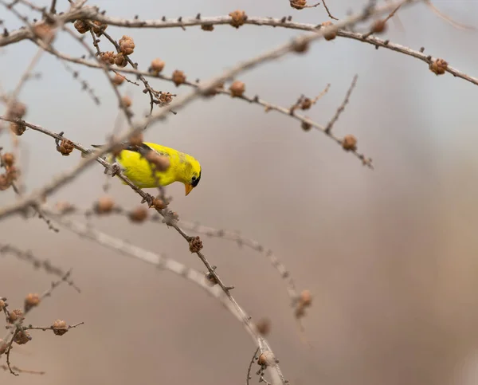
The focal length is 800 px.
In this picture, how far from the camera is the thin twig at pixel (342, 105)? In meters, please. 0.778m
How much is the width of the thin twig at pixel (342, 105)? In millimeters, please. 4mm
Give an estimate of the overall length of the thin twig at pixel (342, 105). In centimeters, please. 6.3cm
